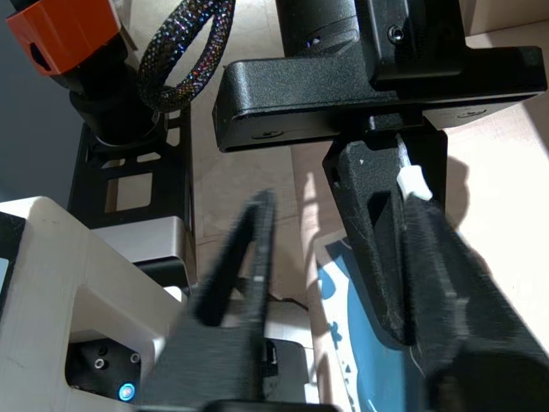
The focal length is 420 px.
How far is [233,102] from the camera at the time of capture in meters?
0.11

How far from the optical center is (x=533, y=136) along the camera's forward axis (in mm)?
335

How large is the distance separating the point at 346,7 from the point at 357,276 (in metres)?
0.09

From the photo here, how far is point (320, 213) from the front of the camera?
0.34 m

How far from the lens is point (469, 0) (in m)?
0.39

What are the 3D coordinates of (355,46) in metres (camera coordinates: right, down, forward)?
(0.023, -0.045, 0.120)

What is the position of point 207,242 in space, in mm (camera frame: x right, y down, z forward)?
(-196, 108, 1277)

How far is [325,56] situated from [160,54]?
0.05m

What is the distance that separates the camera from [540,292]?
272 millimetres

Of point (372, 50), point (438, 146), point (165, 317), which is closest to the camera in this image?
point (372, 50)

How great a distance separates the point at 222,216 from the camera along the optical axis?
4.294ft

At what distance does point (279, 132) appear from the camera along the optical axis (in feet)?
0.45

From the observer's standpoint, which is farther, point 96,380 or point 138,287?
point 96,380

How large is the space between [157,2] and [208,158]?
3.319ft

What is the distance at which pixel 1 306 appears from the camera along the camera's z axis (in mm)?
206

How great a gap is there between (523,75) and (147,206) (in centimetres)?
45.0

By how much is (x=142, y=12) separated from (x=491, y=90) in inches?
85.23

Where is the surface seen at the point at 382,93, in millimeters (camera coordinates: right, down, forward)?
(32, -33, 122)

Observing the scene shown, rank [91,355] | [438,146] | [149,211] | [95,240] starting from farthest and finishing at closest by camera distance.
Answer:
[149,211], [91,355], [95,240], [438,146]

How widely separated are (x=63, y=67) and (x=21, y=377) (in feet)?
1.12

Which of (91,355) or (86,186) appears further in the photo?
(86,186)

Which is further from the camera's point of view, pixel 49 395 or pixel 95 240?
pixel 95 240

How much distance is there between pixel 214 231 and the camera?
1.29m
